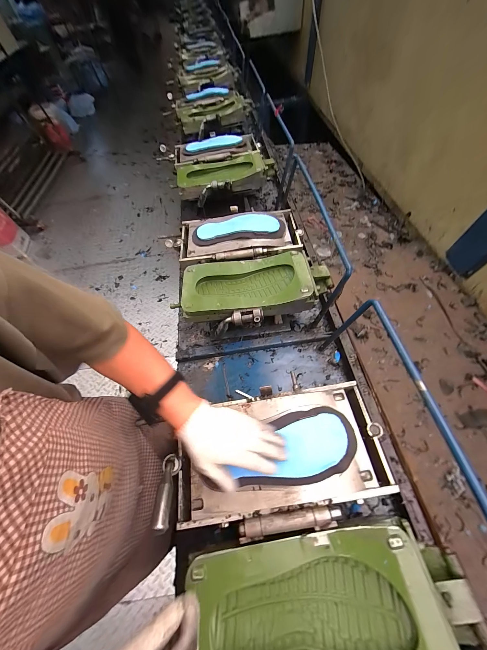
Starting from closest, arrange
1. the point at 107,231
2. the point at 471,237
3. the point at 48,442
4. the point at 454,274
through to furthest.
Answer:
1. the point at 48,442
2. the point at 471,237
3. the point at 454,274
4. the point at 107,231

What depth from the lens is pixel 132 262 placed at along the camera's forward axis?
193.8 cm

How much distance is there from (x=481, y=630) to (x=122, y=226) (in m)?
2.75

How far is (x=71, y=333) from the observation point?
268 mm

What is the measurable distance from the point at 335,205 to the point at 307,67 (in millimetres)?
1726

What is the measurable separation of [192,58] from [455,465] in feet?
8.50

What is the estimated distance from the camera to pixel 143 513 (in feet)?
1.46

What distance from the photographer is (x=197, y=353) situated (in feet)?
2.23

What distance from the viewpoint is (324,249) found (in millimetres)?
942

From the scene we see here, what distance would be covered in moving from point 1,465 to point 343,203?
1383 mm

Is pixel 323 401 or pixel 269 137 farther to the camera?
pixel 269 137

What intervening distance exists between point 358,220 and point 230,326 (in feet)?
2.73

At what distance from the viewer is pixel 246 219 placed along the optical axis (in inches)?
28.08

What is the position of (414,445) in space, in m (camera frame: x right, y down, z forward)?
(0.414, 0.290, 0.548)

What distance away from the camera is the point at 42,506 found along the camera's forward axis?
0.638 ft

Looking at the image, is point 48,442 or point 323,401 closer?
point 48,442

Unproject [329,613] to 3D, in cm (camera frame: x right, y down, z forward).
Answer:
(12.5, 42.2, 33.1)

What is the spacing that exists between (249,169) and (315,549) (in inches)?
43.55

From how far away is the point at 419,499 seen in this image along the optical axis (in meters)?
0.50

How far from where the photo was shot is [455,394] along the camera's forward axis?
2.003 ft

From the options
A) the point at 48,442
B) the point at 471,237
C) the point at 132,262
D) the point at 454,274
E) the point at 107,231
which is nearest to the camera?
the point at 48,442

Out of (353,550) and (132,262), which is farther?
(132,262)

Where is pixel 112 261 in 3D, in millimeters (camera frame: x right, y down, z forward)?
(-1121, -547, 1939)
